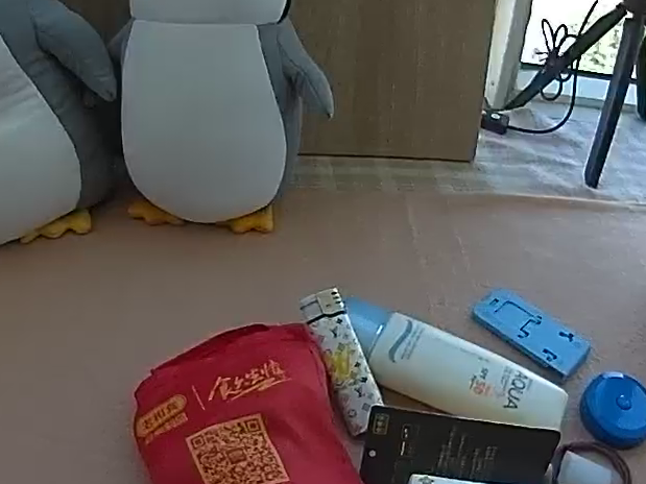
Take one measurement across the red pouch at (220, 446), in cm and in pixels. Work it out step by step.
Physical span ≈ 9.2 cm
Edges: (147, 470), (332, 410)
Span in the image = sqrt((332 - 147)^2 + (470 - 410)^2) = 194 px
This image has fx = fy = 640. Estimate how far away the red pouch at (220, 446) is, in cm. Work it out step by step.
Distance = focal length * physical span / span in the image = 640 * 9.2 / 194 = 30.4 cm
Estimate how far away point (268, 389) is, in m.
0.300
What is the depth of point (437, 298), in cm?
41.0
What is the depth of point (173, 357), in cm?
37.4
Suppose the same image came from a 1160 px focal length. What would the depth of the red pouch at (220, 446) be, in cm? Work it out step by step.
Distance = focal length * physical span / span in the image = 1160 * 9.2 / 194 = 55.0 cm
